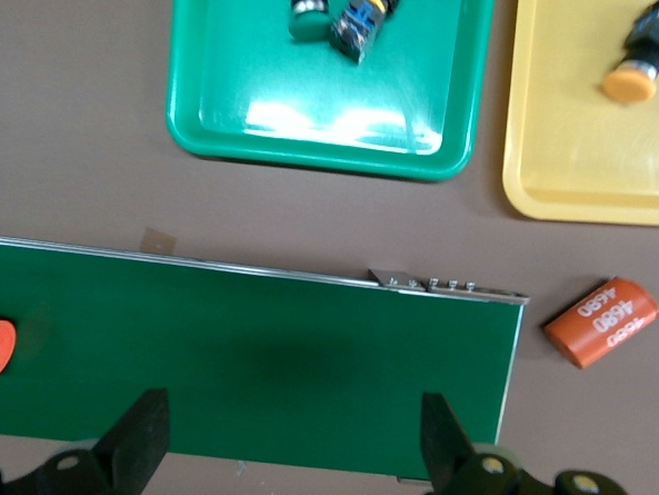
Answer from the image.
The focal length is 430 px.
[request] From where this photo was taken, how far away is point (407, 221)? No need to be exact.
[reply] about 38 cm
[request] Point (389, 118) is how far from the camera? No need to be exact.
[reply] about 37 cm
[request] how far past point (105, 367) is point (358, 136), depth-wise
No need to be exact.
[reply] about 5 cm
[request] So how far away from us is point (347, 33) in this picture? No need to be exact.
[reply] about 34 cm
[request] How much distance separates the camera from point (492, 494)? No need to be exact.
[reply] about 9 cm
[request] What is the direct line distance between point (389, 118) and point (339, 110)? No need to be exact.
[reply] about 4 cm
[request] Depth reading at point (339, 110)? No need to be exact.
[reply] about 37 cm
